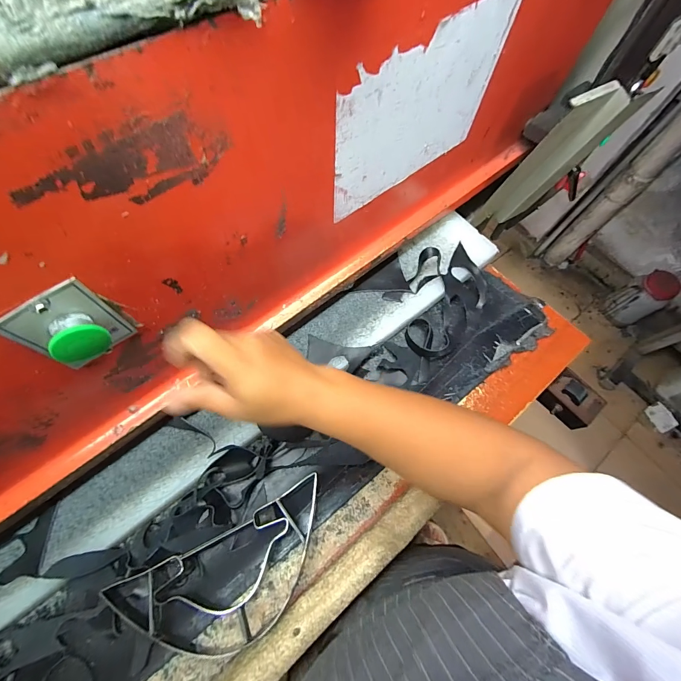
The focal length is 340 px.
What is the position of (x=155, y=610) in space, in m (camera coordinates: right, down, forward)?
(-0.208, 0.303, 0.381)

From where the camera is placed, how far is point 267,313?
0.468 m

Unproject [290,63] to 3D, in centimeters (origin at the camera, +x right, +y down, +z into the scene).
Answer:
(-3.5, -19.0, 23.3)

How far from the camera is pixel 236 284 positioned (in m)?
0.378

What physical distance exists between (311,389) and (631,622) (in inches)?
9.20

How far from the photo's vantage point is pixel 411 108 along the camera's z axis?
357 mm

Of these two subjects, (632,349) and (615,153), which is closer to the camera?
(615,153)

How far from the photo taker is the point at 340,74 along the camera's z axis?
10.57 inches

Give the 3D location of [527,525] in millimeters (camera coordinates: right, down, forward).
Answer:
(136, 134, 246)

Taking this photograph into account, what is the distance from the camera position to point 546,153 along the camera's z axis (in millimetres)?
590

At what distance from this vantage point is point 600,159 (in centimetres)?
137.5

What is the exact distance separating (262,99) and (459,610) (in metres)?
0.383

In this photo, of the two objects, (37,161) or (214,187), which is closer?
(37,161)

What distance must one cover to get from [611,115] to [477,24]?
0.316 m

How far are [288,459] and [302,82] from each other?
43.8cm

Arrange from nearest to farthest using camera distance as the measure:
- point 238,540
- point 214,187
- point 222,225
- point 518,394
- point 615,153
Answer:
point 214,187 < point 222,225 < point 238,540 < point 518,394 < point 615,153

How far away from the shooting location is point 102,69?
0.562 ft

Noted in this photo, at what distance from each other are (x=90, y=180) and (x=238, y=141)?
0.101m

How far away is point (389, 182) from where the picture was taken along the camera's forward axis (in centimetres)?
43.6

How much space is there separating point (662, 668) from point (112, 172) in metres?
0.385

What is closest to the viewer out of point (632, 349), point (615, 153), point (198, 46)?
point (198, 46)

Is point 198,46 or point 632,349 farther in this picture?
point 632,349

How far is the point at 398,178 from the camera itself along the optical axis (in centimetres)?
44.1
